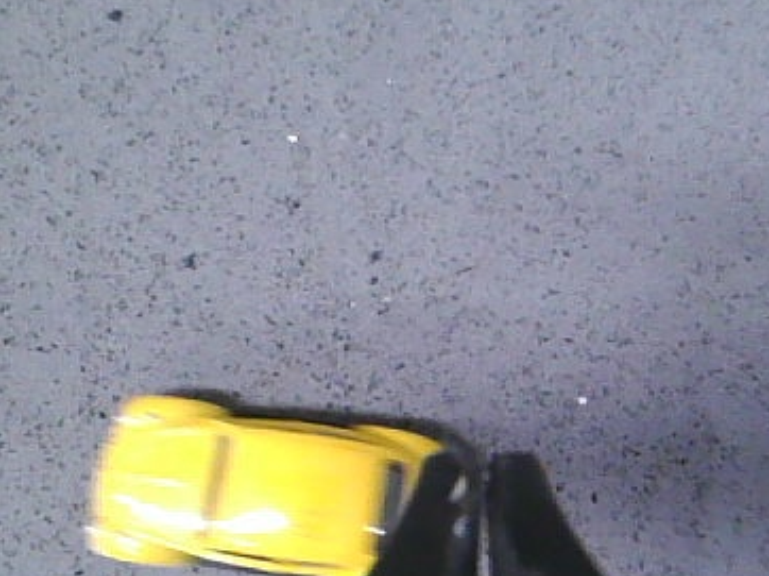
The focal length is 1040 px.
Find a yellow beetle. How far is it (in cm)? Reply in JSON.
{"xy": [196, 483], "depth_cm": 28.8}
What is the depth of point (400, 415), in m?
0.34
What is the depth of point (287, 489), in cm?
29.0
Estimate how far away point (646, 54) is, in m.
0.38
